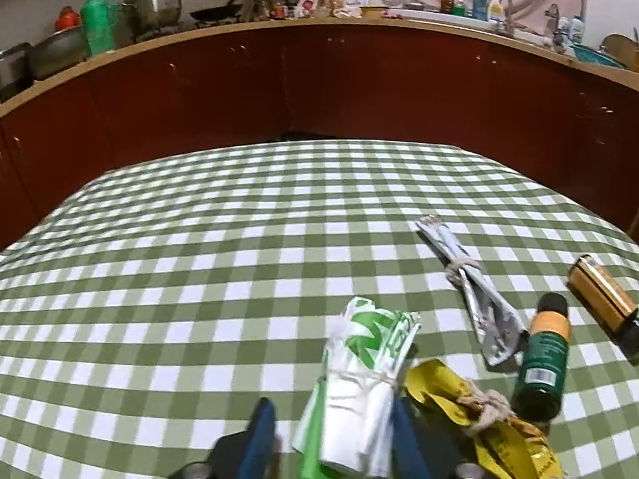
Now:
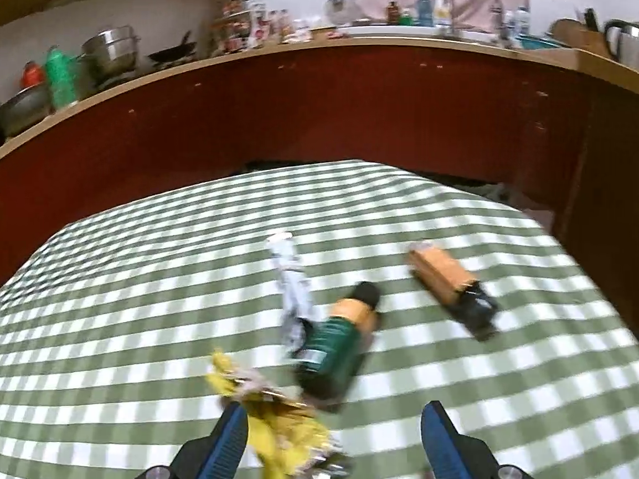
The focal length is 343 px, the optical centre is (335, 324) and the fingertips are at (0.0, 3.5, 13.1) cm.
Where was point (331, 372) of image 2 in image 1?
[560, 392]
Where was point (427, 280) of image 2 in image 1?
[589, 297]
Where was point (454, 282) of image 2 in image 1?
[625, 306]
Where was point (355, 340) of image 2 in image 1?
[565, 359]
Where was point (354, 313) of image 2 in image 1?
[564, 329]
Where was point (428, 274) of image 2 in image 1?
[596, 292]
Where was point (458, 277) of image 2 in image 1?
[626, 301]
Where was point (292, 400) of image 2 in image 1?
[527, 425]
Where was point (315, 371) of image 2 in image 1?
[544, 391]
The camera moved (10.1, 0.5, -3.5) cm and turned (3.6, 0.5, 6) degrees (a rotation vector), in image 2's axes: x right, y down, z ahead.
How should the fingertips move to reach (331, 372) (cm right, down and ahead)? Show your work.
Match in image 1: (560, 392)
Lens distortion: too large to triangulate
Depth by eye ≈ 15.6 cm
Right of the camera = (x − centre x) × depth / focal length = (331 − 335) × 15.6 / 343 = -0.2 cm
Down from the camera = (y − centre y) × depth / focal length = (372 − 324) × 15.6 / 343 = 2.2 cm
From the fingertips = (right, down, depth) − fingertips = (-0.2, 2.2, 15.6) − (0.0, 3.5, 13.1) = (-0.2, -1.3, 2.5) cm
If I closed now, would that point be between the fingertips? no
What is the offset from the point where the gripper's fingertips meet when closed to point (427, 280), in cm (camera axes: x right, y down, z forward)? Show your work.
Match in image 1: (589, 297)
Lens distortion: too large to triangulate
Depth by eye ≈ 20.9 cm
Right of the camera ≈ 5.8 cm
Down from the camera ≈ -2.8 cm
From the fingertips = (right, down, depth) − fingertips = (5.8, -2.8, 20.9) − (0.0, 3.5, 13.1) = (5.8, -6.3, 7.8) cm
If I closed now, would that point be between the fingertips? no
